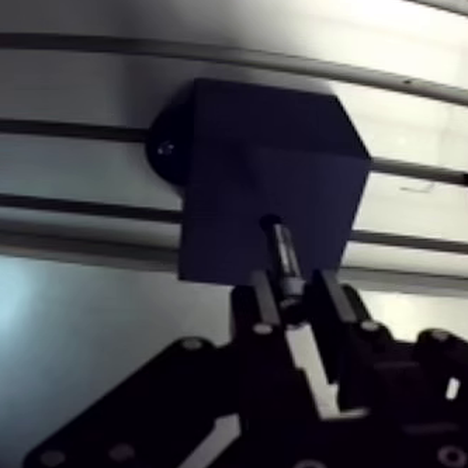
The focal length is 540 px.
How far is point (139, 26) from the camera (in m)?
0.247
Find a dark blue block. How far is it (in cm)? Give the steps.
Position in the image: (280, 160)
Endpoints: (188, 180), (362, 190)
Apparent size = sqrt((362 - 188)**2 + (190 - 180)**2) = 174 px
True size ~ 7.4 cm
Depth = focal length * true size / apparent size = 540 * 7.4 / 174 = 23.0 cm
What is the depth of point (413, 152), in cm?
28.4
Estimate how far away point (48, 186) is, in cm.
30.4
